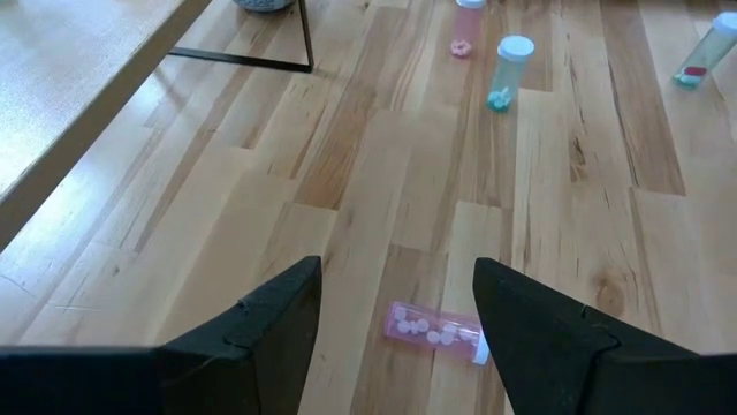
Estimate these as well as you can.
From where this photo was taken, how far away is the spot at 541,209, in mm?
289
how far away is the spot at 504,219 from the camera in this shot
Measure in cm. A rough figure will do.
28
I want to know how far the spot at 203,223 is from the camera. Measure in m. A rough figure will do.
0.29
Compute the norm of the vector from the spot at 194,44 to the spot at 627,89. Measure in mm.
454
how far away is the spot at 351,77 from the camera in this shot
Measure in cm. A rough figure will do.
38
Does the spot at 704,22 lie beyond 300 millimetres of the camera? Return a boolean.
True
